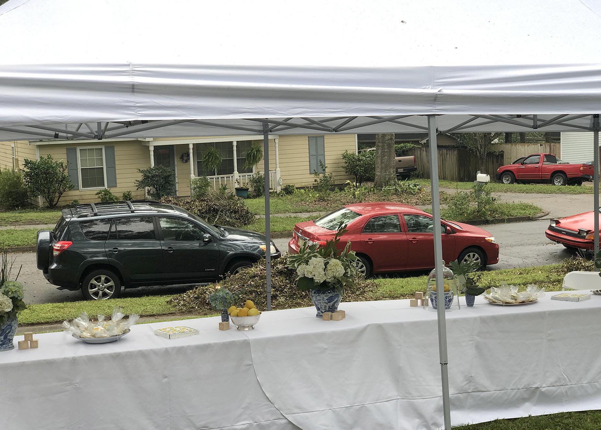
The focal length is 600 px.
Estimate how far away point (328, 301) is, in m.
5.027
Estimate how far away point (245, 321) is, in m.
4.715
